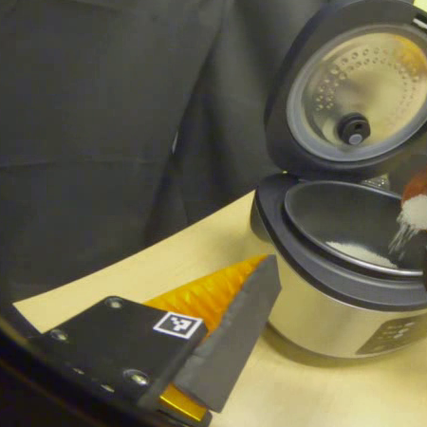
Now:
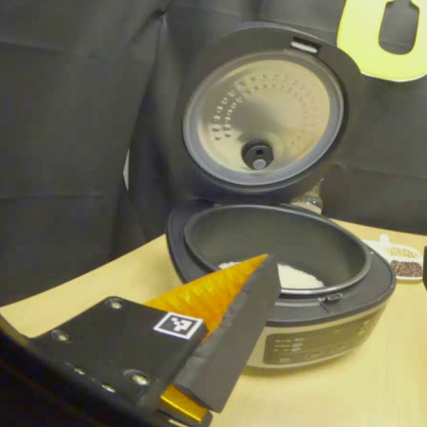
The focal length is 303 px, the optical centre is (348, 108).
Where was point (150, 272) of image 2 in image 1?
[211, 252]
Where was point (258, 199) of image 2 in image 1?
[344, 176]
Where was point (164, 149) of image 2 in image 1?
[221, 119]
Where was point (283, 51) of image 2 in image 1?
[402, 26]
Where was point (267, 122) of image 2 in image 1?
[368, 97]
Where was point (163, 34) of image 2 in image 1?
[229, 2]
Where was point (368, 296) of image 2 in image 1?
out of view
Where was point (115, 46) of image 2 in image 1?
[179, 12]
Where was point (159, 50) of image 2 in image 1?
[224, 20]
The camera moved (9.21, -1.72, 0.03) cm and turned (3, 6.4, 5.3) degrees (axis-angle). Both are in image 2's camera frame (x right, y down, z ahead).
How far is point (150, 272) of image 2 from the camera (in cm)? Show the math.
Match in image 1: (211, 252)
Lens distortion: too large to triangulate
Depth by eye ≈ 32.6 cm
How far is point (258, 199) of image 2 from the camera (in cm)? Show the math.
Match in image 1: (344, 176)
Lens distortion: too large to triangulate
Depth by eye ≈ 41.4 cm
